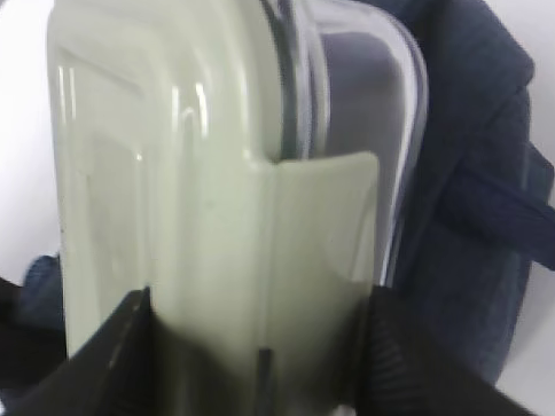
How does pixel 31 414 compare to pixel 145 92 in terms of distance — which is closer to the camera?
pixel 31 414

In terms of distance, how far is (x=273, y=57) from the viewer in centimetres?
8.6

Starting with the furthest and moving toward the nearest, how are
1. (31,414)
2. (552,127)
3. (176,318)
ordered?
(552,127) > (176,318) > (31,414)

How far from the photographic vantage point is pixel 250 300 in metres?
0.091

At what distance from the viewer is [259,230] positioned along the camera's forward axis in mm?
87

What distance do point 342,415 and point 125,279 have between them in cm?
5.6

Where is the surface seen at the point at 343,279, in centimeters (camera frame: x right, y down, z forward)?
(1.1, 1.2, 9.6)

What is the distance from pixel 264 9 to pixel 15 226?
457 millimetres

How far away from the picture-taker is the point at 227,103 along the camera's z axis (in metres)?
0.086

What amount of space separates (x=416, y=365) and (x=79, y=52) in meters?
0.096

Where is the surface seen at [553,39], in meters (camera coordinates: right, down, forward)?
(0.165, -0.101, 0.343)

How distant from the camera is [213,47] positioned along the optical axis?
3.48 inches

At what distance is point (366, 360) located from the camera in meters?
0.102

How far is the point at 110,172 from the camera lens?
123 mm

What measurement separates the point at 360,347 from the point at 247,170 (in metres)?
0.042

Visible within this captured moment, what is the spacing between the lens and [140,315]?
0.328 ft

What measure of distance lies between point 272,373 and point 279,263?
0.066ft

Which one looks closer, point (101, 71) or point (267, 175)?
point (267, 175)

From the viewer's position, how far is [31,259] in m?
0.462

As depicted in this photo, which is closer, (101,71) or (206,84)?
(206,84)

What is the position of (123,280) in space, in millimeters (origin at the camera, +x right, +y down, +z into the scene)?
(-36, 17, 130)

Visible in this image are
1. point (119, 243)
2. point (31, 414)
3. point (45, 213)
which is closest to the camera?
point (31, 414)

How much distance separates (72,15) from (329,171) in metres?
0.077
